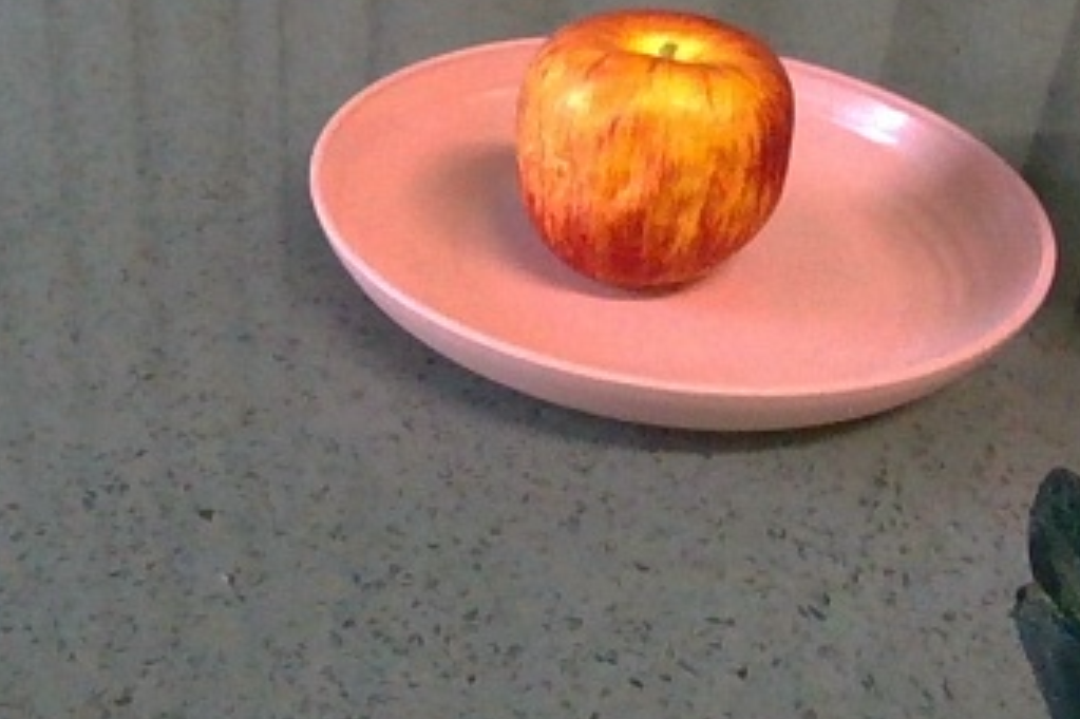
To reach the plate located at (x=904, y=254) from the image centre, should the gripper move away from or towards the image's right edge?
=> towards
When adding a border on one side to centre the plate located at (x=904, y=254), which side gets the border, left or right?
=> right
